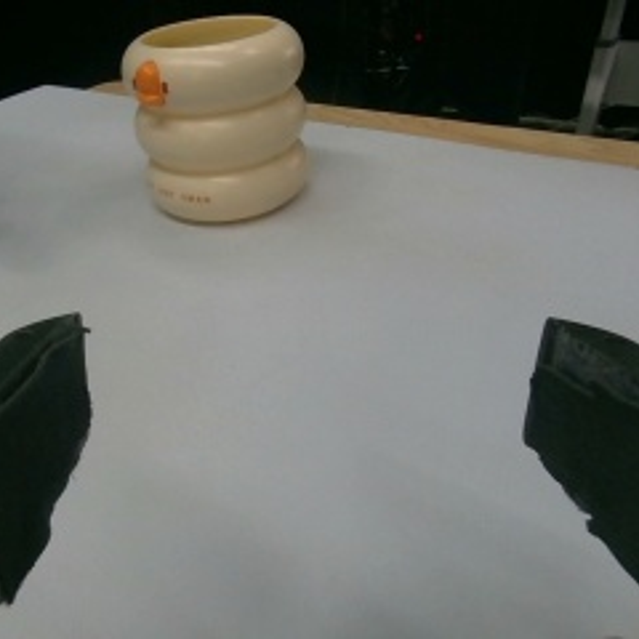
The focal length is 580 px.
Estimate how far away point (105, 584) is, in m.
0.17
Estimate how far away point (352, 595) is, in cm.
16.3
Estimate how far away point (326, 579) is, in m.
0.17
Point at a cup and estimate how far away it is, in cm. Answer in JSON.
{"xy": [214, 67], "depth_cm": 29.1}
